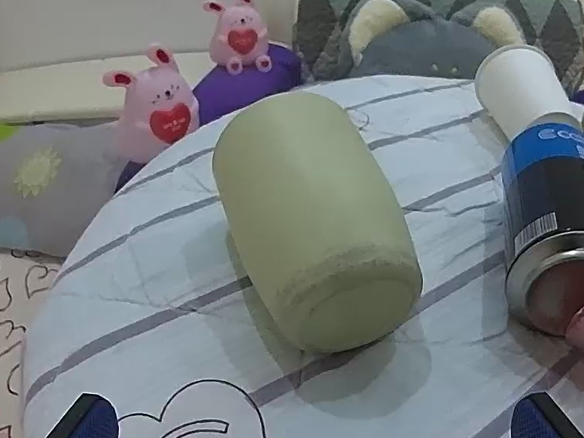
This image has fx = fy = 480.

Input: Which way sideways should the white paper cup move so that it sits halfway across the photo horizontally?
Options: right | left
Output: left
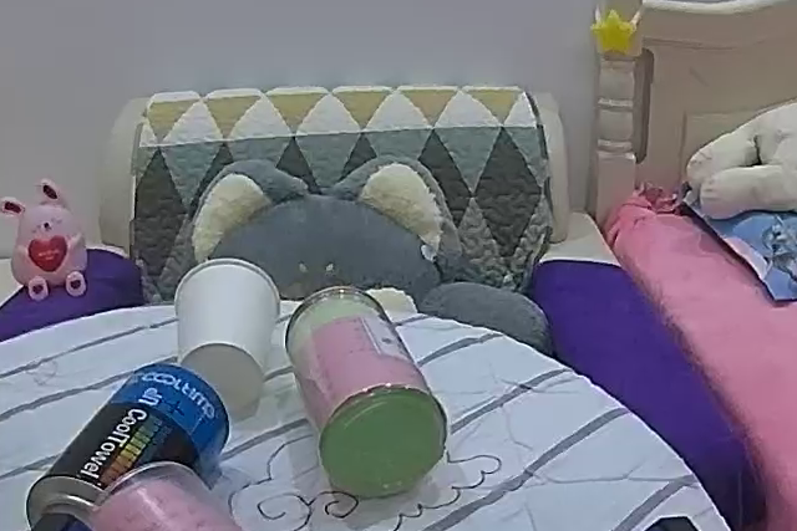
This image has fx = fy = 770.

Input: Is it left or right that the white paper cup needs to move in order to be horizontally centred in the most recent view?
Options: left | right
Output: right
